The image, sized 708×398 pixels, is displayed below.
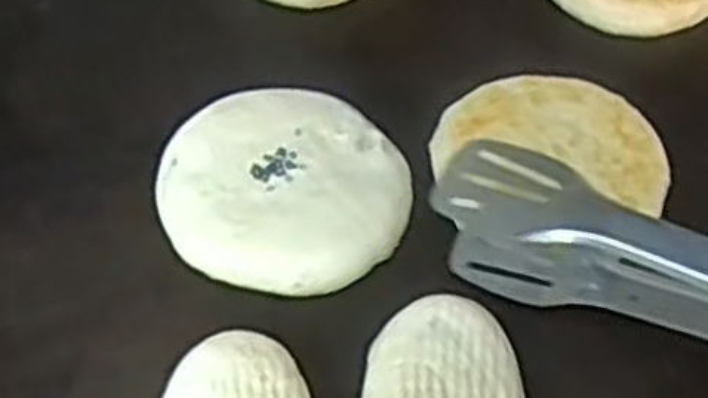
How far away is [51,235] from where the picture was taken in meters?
0.51

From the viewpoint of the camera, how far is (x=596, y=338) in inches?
19.14

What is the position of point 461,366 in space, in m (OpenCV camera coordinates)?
(0.046, 0.071, 0.459)

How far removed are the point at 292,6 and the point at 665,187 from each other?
0.22 meters

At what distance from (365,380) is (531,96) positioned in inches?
6.92

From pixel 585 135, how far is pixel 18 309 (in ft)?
0.93

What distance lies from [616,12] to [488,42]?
72 millimetres

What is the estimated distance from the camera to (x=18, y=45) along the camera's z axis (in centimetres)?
58.2

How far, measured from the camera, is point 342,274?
0.49 m

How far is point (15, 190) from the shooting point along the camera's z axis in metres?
0.53

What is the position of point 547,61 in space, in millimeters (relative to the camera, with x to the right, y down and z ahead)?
(105, -75, 583)

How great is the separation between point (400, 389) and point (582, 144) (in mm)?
163

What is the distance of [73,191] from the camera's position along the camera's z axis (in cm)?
52.6

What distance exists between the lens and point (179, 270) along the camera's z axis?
0.50 m

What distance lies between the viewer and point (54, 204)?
52.1cm

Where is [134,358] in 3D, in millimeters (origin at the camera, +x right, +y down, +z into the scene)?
(-97, 70, 477)

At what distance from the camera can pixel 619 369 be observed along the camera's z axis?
0.48 metres

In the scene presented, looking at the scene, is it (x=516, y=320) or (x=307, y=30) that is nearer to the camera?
(x=516, y=320)

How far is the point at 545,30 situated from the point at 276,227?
211mm

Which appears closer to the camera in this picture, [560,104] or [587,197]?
[587,197]

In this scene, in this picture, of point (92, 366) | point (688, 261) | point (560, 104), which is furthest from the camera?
point (560, 104)

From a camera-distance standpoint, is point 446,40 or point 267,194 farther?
point 446,40

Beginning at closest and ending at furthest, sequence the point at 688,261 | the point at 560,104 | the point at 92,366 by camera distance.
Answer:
the point at 688,261 → the point at 92,366 → the point at 560,104
